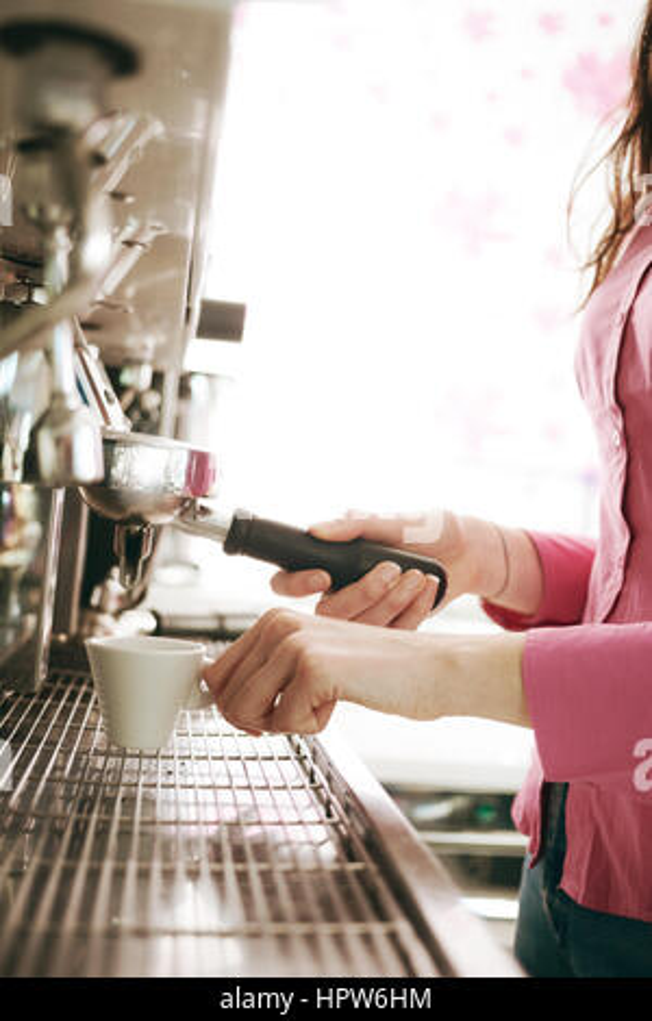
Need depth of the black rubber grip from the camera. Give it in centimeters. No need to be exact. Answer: 79 cm.
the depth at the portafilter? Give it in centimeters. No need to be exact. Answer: 73 cm.
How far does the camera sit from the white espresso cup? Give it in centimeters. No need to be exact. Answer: 72 cm.
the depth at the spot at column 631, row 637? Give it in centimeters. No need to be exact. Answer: 67 cm.
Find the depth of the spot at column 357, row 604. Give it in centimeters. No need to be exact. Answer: 79 cm.
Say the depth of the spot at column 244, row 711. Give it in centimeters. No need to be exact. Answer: 68 cm.
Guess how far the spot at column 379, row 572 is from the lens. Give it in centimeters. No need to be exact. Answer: 79 cm.
